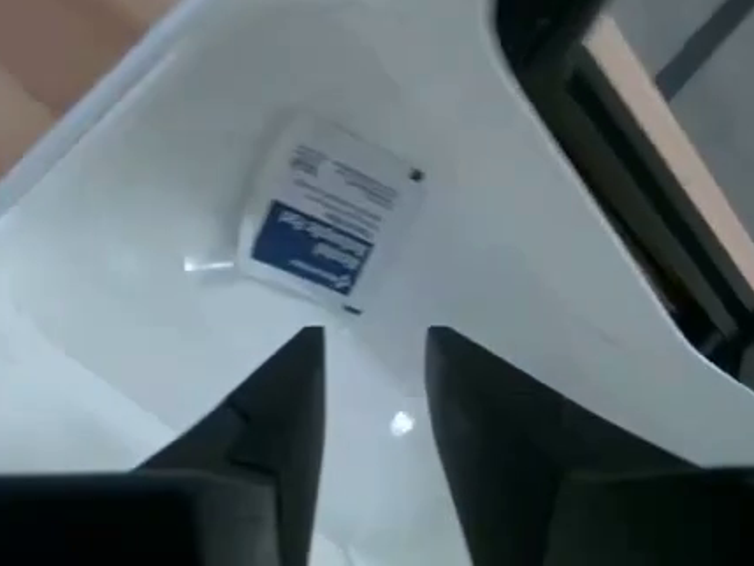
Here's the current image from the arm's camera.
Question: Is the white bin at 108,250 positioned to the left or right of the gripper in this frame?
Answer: left

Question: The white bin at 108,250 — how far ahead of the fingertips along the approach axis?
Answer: 5.9 centimeters

